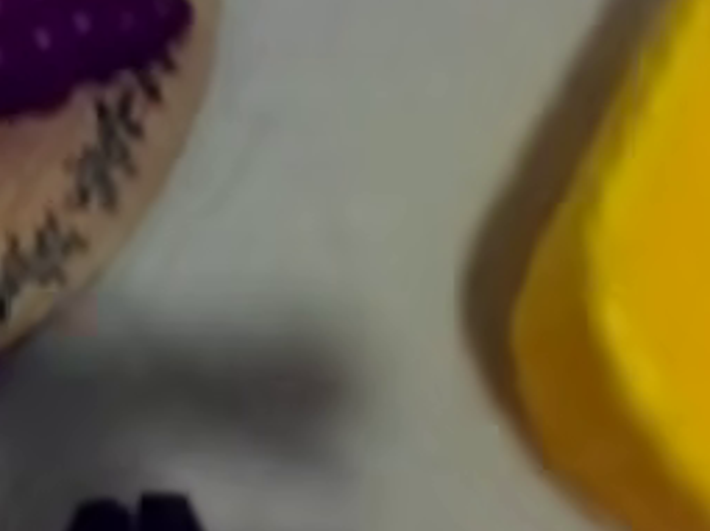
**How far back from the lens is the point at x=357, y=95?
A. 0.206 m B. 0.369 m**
B.

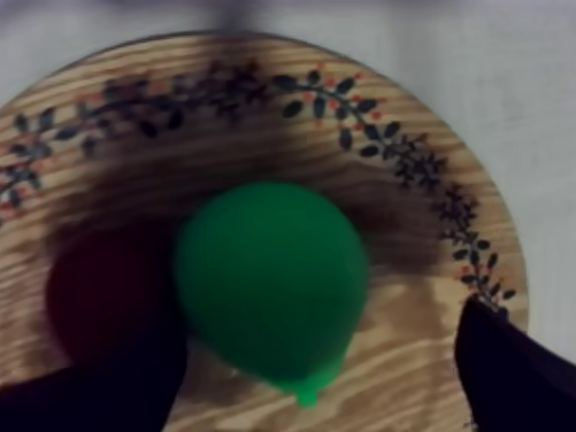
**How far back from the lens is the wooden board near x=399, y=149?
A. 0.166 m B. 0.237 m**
A.

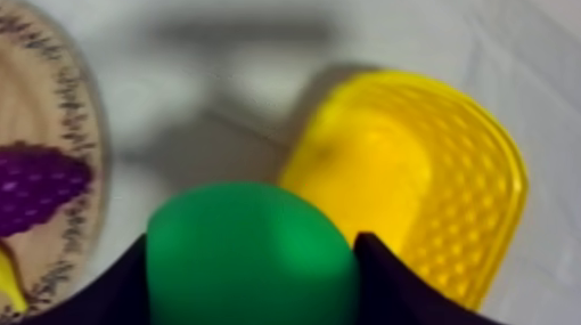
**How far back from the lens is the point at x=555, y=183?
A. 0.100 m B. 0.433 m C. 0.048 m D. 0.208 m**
B.

